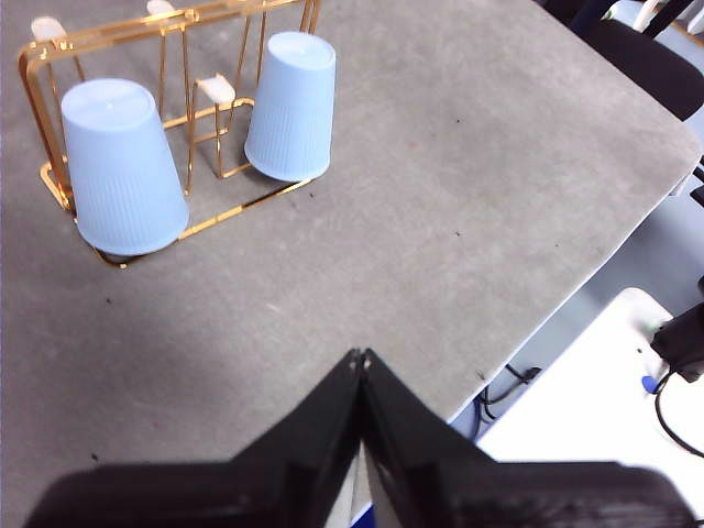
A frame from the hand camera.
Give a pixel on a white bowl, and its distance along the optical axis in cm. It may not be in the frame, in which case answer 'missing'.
missing
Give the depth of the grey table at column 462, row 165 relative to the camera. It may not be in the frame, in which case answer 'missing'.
61.2 cm
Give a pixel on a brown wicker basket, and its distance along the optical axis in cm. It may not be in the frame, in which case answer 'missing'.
missing
